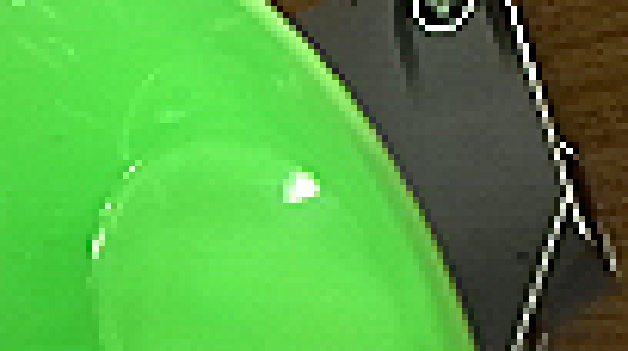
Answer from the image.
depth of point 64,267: 7.4 inches
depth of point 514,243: 16.6 inches
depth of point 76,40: 6.7 inches
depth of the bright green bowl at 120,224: 7.4 inches
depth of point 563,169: 16.6 inches
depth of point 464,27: 18.5 inches
